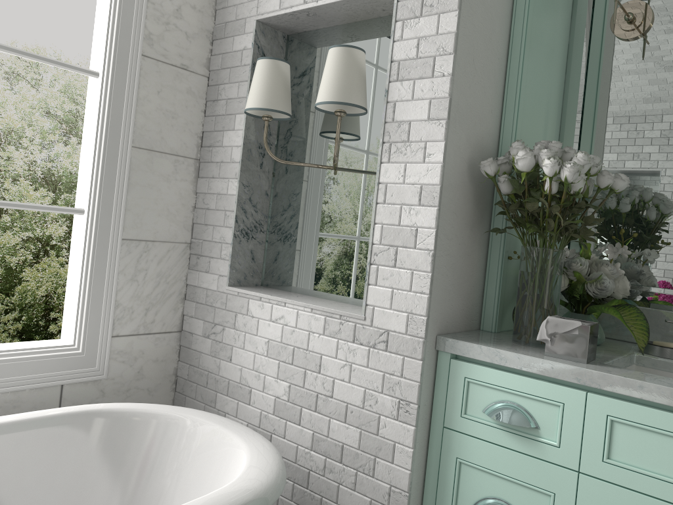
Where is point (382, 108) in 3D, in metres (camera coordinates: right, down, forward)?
(0.17, -0.44, 2.16)

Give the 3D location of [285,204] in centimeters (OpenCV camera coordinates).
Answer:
(-21, -10, 244)

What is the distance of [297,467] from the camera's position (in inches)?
80.8

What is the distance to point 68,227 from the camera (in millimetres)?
7257

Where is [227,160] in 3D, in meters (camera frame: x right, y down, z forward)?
(-0.45, -0.28, 2.42)

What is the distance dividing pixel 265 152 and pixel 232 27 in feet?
1.80

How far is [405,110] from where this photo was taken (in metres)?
1.87

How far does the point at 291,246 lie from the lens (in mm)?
2404

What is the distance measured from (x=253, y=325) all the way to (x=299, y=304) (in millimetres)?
263

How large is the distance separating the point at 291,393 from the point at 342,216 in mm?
681

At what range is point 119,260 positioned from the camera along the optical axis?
2.28 meters

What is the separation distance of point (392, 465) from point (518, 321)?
1.95 ft

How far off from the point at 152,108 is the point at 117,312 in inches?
32.4

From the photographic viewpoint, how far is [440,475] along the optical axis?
1.78 meters

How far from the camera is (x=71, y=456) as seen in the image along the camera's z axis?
6.13 ft

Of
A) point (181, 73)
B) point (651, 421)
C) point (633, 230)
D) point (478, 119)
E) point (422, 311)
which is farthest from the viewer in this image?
point (181, 73)

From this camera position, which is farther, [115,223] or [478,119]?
[115,223]

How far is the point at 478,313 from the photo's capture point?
79.9 inches

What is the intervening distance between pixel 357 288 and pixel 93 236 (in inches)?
39.9

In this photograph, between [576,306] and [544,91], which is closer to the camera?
[576,306]

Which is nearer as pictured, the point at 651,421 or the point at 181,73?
the point at 651,421

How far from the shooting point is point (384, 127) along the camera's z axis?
6.28 ft

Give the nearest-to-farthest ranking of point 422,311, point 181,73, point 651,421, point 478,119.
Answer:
point 651,421, point 422,311, point 478,119, point 181,73
